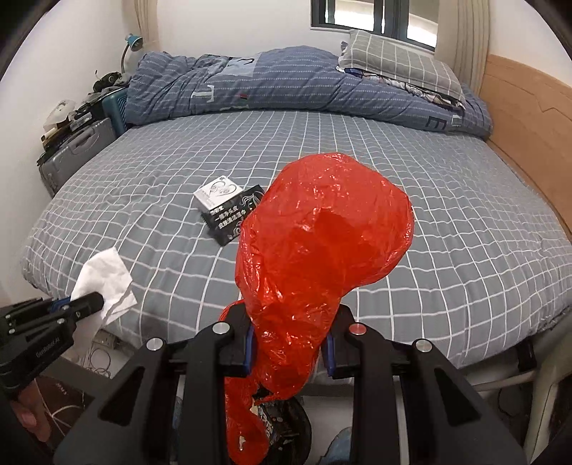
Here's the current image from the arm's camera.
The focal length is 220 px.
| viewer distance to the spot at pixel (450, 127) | 795 mm |
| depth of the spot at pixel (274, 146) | 601 mm |
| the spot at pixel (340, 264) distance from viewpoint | 74 mm |
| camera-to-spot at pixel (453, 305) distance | 248 mm |
